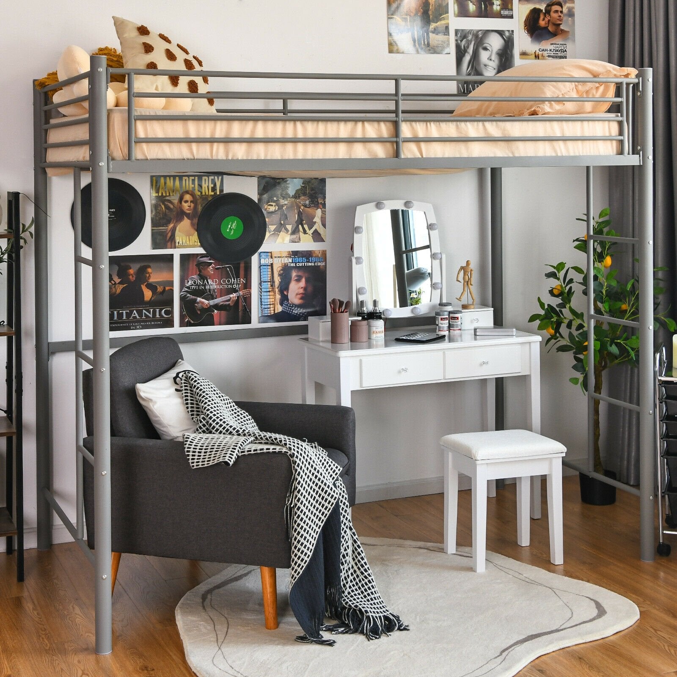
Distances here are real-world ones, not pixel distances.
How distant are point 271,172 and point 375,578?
62.4 inches

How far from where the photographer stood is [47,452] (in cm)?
369

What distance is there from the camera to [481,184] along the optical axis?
173 inches

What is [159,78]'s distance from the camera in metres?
3.29

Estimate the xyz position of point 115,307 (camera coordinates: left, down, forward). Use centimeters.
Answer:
(95, -13, 378)

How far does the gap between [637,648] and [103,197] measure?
218 cm

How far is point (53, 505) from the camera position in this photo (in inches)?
139

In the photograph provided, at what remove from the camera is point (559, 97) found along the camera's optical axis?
315 centimetres

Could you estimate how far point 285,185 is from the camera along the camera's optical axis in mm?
4004

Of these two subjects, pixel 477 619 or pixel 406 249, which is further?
pixel 406 249

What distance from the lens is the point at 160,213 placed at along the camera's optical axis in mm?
3828

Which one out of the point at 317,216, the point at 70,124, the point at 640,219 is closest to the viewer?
the point at 70,124

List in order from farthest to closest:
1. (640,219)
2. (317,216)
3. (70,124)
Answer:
(317,216) → (640,219) → (70,124)

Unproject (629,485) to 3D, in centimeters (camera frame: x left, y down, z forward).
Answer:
(-133, 67, 403)

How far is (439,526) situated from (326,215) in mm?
1508

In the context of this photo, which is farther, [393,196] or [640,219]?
[393,196]

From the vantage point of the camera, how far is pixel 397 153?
3.00 m

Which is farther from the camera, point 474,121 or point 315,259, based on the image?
point 315,259

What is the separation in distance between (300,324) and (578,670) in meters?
2.01

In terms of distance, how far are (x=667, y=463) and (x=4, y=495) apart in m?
2.73

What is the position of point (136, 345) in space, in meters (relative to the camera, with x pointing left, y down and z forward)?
(0.76, 0.02, 3.32)

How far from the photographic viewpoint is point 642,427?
3502 millimetres

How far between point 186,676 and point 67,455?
1437 millimetres
